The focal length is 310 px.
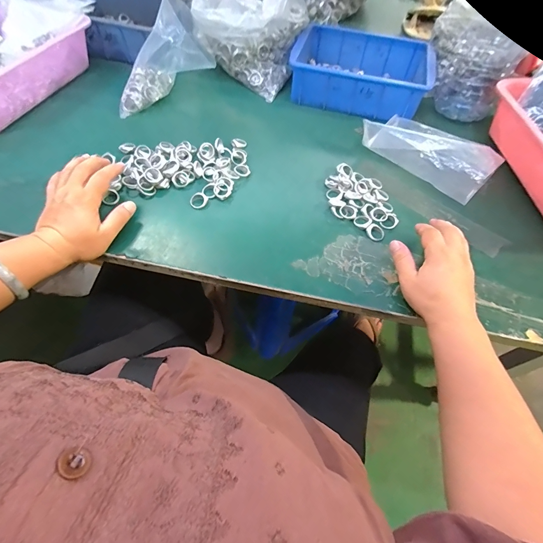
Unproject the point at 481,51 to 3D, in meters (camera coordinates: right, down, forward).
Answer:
(0.377, -0.395, 0.564)

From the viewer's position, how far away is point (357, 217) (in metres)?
0.434

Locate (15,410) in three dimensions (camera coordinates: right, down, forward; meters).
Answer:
(-0.121, 0.066, 0.149)

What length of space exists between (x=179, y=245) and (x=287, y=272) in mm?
142

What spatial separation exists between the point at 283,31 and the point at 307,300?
508 millimetres

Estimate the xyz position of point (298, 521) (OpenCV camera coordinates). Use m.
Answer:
(0.012, 0.110, 0.138)

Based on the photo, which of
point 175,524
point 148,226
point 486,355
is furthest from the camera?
point 148,226

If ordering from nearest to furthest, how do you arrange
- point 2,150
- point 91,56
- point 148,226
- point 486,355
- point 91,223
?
point 486,355
point 91,223
point 148,226
point 2,150
point 91,56

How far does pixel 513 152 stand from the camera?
487 millimetres

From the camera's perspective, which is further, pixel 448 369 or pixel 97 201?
pixel 97 201

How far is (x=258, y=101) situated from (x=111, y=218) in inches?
14.61

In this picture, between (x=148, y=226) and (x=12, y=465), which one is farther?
(x=148, y=226)

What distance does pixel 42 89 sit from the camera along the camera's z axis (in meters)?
0.529

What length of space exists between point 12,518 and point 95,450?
0.105ft

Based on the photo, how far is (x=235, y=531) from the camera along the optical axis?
0.126 metres

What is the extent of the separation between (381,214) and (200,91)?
0.425m

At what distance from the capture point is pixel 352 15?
31.10 inches

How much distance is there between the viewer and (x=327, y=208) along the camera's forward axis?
1.463 feet

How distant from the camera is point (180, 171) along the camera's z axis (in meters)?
0.455

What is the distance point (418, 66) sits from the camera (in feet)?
2.022

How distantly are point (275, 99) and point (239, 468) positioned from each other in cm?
60.7

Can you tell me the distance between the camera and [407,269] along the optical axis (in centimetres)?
35.7
